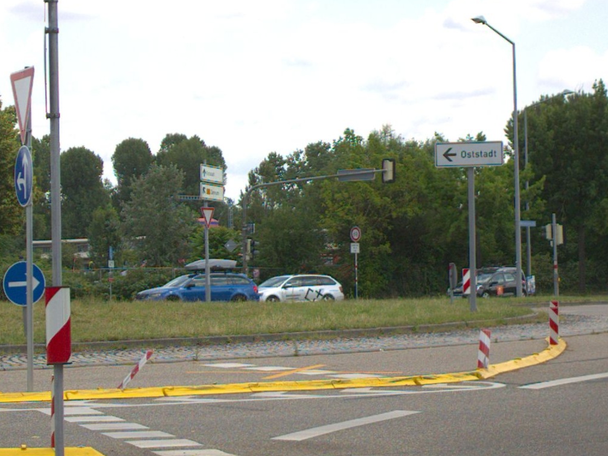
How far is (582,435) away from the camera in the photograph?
660 inches

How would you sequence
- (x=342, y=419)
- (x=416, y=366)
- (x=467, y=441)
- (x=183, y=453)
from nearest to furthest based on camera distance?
(x=183, y=453)
(x=467, y=441)
(x=342, y=419)
(x=416, y=366)

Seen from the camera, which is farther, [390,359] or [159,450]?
[390,359]

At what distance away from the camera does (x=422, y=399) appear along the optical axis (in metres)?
20.1

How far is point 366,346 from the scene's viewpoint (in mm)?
27794

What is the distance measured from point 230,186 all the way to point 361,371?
1832 inches

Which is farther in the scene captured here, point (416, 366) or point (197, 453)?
point (416, 366)

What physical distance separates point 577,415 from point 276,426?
9.63 feet

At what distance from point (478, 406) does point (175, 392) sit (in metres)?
2.96

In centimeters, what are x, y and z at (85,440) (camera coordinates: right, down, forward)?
(-168, 163, 1589)

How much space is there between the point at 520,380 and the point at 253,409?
4571 mm

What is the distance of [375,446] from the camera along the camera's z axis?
15696mm

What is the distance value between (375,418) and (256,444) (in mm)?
2497

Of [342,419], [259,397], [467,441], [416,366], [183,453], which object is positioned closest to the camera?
[183,453]

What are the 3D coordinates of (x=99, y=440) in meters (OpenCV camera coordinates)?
(-1.58, 1.63, 15.95)

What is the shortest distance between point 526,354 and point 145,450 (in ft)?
41.1

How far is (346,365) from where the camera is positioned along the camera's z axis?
24.7 m

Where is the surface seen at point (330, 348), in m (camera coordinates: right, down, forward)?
(0.35, 1.58, 27.50)

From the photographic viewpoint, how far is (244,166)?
71074 millimetres

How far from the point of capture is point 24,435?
16412mm

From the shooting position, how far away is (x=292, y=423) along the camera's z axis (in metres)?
17.4

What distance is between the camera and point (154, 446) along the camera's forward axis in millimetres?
15459

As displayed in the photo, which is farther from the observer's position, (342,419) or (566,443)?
(342,419)
